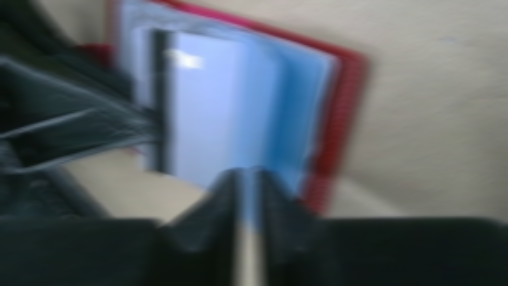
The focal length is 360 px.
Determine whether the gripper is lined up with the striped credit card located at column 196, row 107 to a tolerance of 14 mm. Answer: No.
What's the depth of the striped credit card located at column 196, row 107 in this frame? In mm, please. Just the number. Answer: 181
